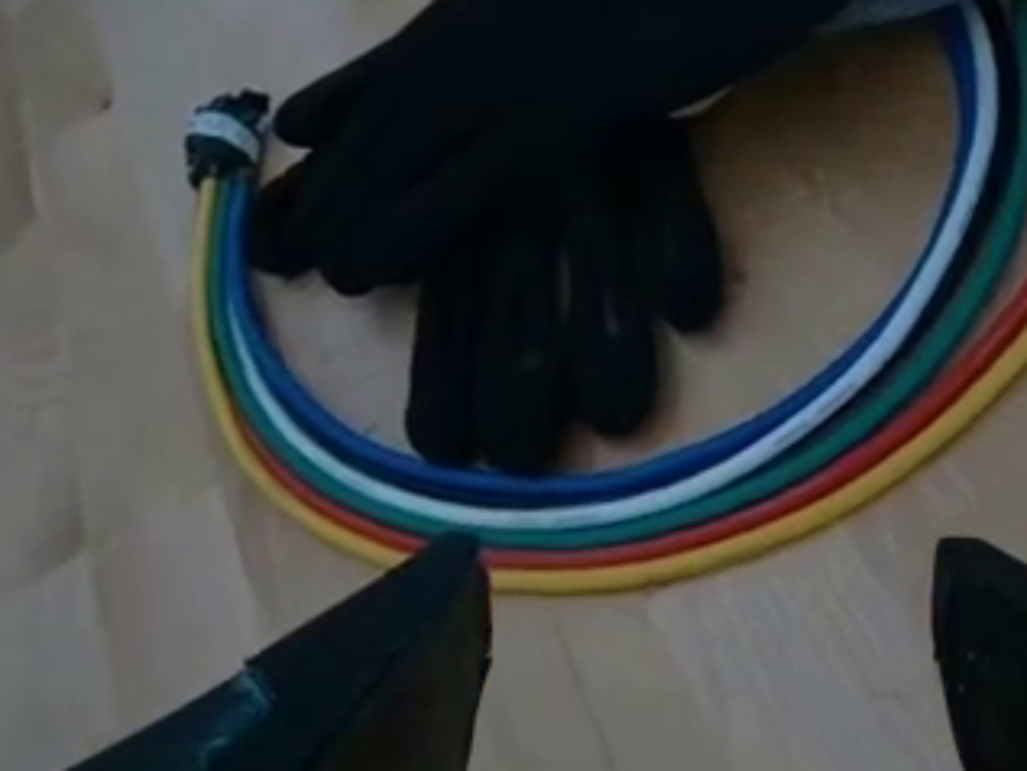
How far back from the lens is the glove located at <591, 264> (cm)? 26.1
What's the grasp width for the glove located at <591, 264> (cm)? 8.8
